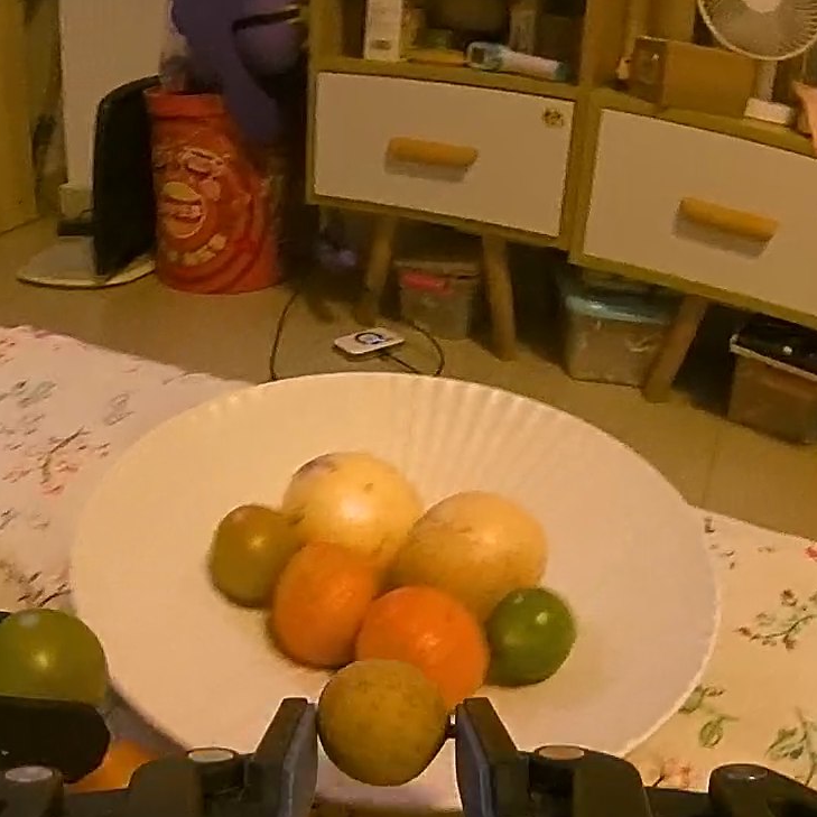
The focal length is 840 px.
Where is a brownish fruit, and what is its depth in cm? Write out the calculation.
Location: (383, 721)
Opposite edges: (377, 785), (388, 660)
Size in pixels = sqrt((388 - 377)^2 + (785 - 660)^2) = 125 px
Real size ≈ 2.3 cm
Distance from the camera = focal length * real size / size in pixels = 840 * 2.3 / 125 = 15.5 cm
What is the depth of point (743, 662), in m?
0.279
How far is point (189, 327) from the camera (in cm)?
125.0
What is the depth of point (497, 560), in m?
0.254
